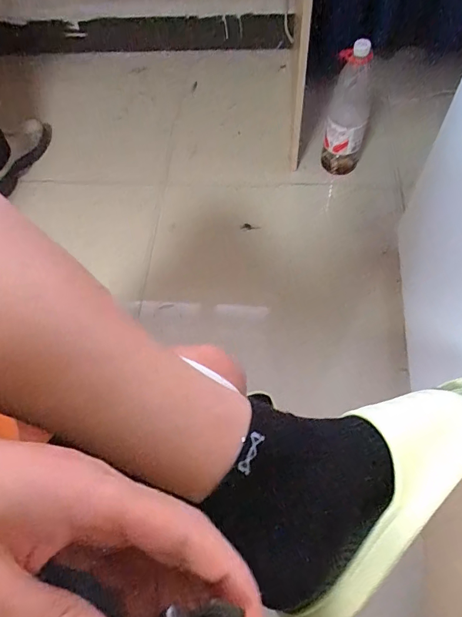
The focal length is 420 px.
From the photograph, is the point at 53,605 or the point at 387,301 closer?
the point at 53,605

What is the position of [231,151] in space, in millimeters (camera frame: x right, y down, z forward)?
(2, -421, 1135)

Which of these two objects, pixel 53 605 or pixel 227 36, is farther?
pixel 227 36

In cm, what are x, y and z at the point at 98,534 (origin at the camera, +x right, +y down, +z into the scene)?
(-4.4, 7.5, 14.1)

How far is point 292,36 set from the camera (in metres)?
1.393

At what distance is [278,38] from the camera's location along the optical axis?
140.2cm

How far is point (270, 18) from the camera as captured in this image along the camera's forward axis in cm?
137.0

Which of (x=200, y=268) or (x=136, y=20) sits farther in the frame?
(x=136, y=20)

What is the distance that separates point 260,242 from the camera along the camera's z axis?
105.4cm

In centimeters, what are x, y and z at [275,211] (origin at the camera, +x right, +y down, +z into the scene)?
(11.4, -24.9, 109.1)

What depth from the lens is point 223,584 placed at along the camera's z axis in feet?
0.477

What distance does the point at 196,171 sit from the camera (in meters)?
1.100

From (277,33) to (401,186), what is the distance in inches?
27.91

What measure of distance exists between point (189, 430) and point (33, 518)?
145 mm

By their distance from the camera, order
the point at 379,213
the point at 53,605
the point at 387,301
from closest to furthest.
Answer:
the point at 53,605
the point at 387,301
the point at 379,213

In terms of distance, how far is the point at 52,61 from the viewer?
1.310m

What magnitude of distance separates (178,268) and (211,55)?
80.0 cm

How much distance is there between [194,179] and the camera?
1084 millimetres

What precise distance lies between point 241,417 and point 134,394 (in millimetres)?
71

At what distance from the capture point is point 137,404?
27.1 centimetres

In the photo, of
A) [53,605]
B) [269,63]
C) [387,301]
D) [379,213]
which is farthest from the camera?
[269,63]

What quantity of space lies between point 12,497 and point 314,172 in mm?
1075

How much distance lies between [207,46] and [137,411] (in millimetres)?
1510
